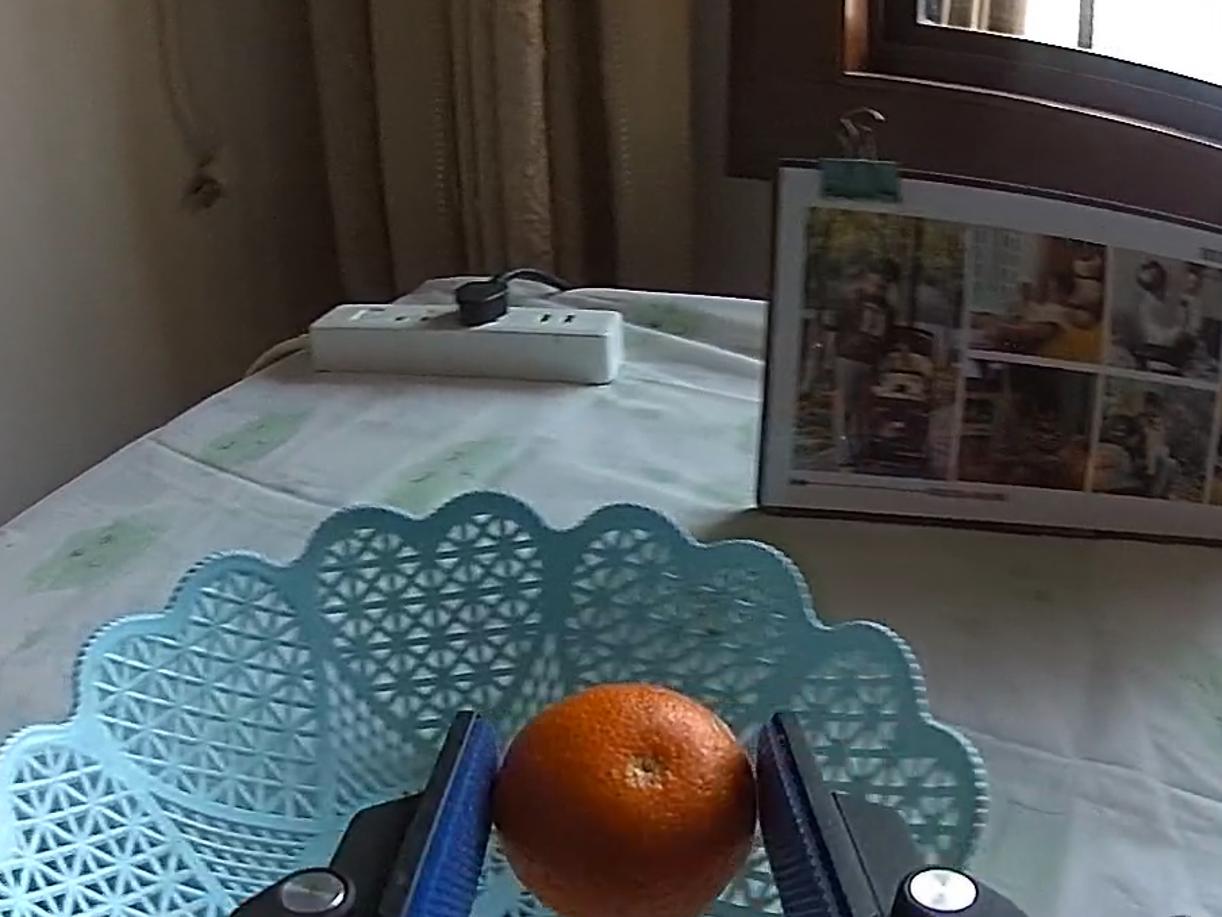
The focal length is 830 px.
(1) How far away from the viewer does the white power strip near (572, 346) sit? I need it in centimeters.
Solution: 44.4
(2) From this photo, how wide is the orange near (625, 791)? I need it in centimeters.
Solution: 3.7
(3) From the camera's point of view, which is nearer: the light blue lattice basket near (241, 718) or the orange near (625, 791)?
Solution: orange
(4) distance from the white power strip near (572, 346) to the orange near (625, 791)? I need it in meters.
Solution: 0.364
